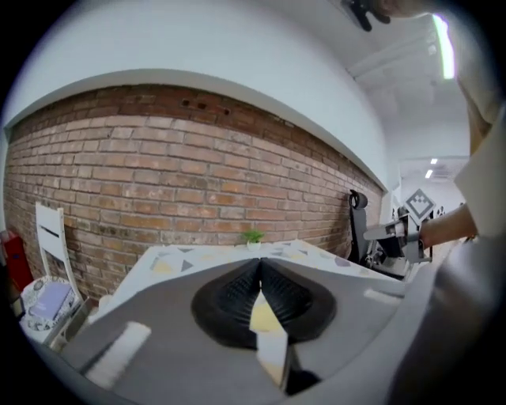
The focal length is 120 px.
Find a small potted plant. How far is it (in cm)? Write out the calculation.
Pixel: (251, 235)
Endpoints: (251, 229), (258, 249)
Size in pixels = sqrt((258 - 251)**2 + (249 - 229)**2) = 21 px
Actual size ~ 9.5 cm
Depth = focal length * actual size / size in pixels = 120 * 9.5 / 21 = 54.3 cm
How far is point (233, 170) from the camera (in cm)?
52.0
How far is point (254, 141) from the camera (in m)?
0.55
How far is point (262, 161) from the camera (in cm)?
57.8
